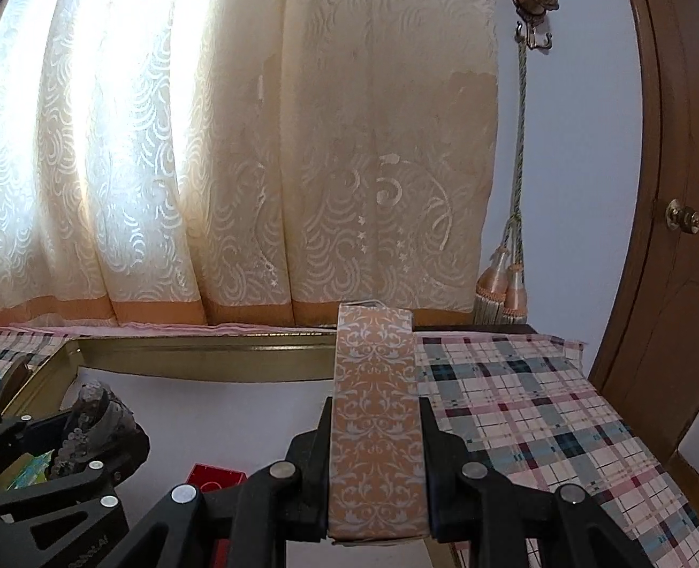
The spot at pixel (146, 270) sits 32 cm from the camera.
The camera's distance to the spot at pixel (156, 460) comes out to 17 cm.
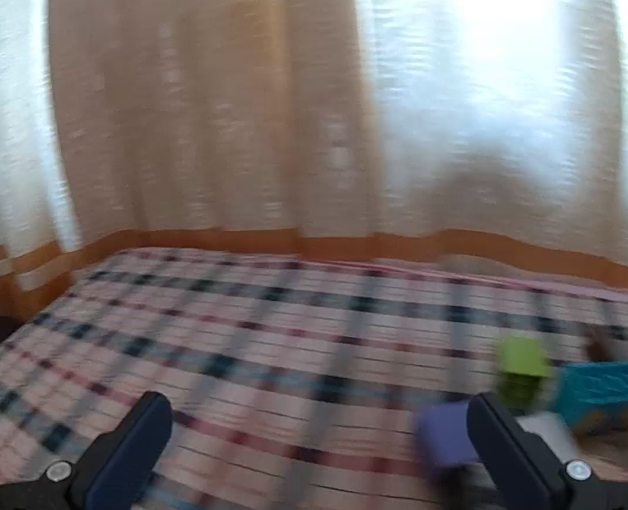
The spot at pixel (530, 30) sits 24 cm from the camera.
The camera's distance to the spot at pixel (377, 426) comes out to 19 cm.
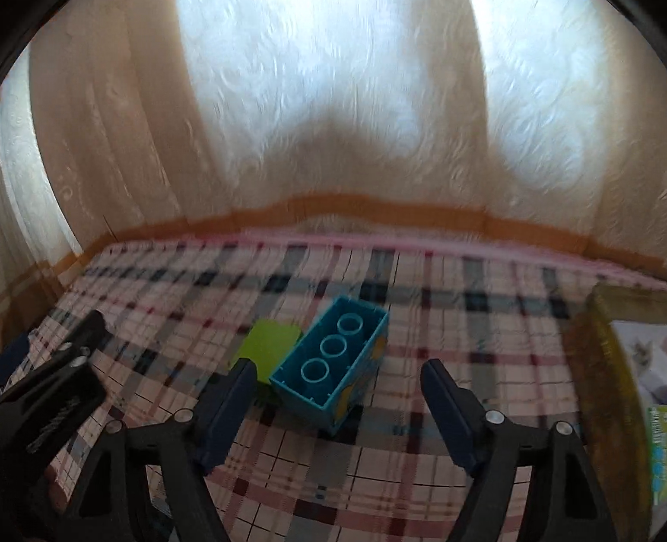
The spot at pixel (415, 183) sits 23 cm from the camera.
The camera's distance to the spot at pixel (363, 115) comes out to 21 cm.
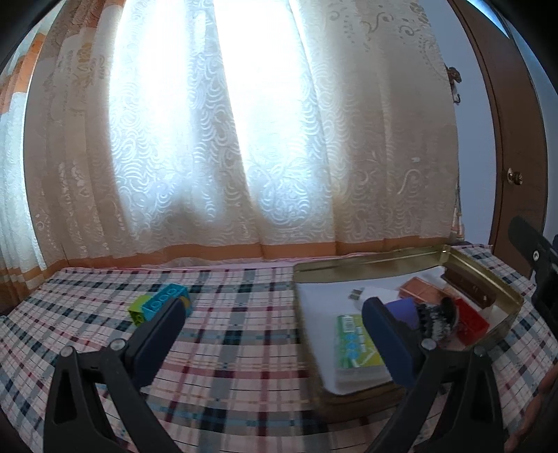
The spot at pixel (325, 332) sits 22 cm from the camera.
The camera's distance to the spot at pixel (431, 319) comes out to 17 cm.
